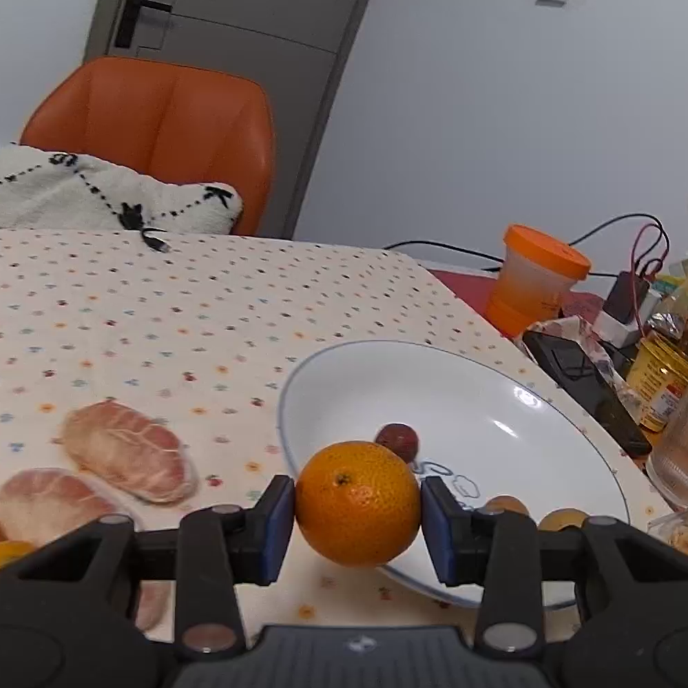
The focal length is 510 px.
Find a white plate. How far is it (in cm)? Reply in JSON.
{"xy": [489, 436], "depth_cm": 33.2}
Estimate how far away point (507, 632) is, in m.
0.062
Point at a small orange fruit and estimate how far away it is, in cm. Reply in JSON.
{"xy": [359, 514], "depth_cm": 13.2}
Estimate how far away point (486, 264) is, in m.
1.172
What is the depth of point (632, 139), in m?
0.827
